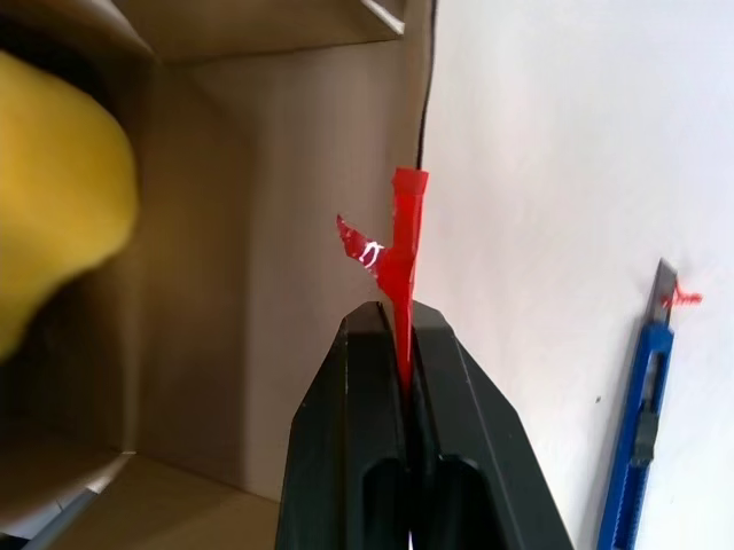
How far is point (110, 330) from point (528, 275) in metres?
0.170

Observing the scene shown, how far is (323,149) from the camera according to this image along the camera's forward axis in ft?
0.529

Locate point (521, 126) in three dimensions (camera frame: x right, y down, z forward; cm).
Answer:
(7.0, -6.2, 19.1)

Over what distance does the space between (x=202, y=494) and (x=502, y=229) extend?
0.514 feet

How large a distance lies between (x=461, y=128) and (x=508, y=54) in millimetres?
38

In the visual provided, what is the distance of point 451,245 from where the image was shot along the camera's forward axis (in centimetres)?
19.1

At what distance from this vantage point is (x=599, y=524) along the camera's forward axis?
198 millimetres

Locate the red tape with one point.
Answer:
(403, 248)

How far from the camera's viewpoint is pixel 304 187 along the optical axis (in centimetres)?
16.2

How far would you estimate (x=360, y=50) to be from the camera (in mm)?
161

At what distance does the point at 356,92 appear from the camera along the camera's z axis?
0.162 m

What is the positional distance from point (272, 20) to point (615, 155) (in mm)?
151

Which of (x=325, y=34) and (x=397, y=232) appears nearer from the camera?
(x=397, y=232)

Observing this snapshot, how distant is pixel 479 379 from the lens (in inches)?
2.66

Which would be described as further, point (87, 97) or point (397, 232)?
point (87, 97)

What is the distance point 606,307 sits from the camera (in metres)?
0.195

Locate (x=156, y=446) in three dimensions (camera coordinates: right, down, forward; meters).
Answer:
(-0.077, 0.068, 0.173)
